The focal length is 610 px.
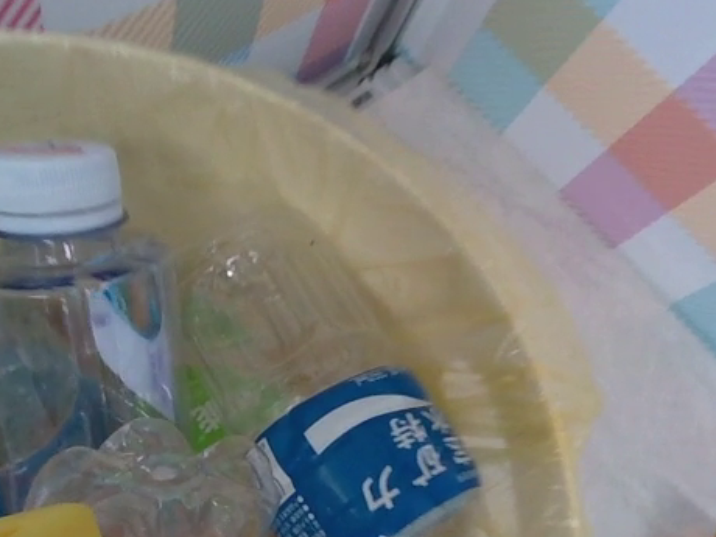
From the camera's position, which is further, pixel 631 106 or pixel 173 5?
pixel 631 106

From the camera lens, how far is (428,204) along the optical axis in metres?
0.201

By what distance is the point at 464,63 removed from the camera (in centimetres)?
64.2

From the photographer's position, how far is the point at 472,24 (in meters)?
0.611

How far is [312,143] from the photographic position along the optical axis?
0.205m

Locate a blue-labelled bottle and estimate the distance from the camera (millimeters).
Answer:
(368, 483), 166 millimeters

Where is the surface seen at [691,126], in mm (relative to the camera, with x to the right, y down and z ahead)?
(295, -126, 526)

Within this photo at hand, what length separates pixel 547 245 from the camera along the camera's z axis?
0.620 meters

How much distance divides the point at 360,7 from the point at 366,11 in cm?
2.0

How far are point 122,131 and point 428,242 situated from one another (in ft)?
0.354

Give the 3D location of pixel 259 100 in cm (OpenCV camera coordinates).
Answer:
(-3.1, -5.3, 20.1)

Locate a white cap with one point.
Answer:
(52, 190)

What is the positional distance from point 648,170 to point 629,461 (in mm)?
278

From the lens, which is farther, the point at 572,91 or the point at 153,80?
the point at 572,91

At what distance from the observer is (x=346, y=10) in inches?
23.35

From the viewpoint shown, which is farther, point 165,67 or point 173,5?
point 173,5

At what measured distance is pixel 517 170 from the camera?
65.0 centimetres

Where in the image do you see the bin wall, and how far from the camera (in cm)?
(536, 380), 18.6 cm

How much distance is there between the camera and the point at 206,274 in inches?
9.15

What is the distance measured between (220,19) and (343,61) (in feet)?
0.833
